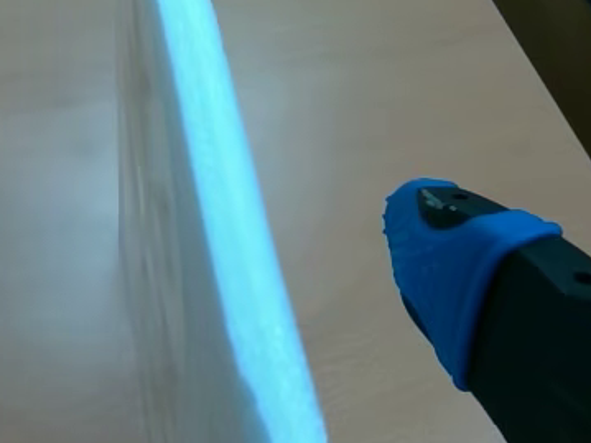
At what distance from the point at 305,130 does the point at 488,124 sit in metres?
0.078

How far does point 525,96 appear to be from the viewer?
282mm

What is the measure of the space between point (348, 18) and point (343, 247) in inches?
4.29

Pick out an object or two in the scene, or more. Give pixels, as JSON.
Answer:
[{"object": "thin white board", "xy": [198, 205]}]

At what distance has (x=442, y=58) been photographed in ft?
0.924

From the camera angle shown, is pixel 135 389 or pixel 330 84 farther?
pixel 330 84

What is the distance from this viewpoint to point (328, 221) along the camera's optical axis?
237 mm

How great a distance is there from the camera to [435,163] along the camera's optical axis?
25.7cm

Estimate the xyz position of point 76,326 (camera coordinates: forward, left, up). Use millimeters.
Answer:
(202, 70, -34)

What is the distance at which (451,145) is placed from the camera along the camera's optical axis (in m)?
0.262

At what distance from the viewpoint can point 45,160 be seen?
0.223 meters

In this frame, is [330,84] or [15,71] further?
[330,84]

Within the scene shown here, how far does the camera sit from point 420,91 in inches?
10.68

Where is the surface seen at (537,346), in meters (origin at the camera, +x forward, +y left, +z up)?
(0.088, -0.031, -0.016)

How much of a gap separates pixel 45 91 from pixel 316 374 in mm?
143

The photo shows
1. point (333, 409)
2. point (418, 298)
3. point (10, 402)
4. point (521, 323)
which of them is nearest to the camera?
point (521, 323)

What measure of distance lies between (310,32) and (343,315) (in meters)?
0.124

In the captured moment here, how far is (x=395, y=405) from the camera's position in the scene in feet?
0.705
